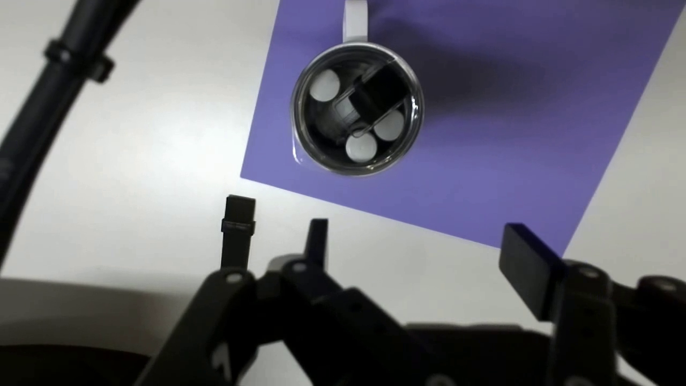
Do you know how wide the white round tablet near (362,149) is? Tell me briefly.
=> 1.9cm, roughly.
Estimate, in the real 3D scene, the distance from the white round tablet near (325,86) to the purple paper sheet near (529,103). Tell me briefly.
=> I get 20.8cm.
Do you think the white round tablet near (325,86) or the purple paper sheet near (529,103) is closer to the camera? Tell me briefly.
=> The white round tablet is in front.
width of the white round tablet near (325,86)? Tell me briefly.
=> Roughly 1.7cm.
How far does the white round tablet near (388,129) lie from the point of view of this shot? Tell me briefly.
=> 23.7cm.
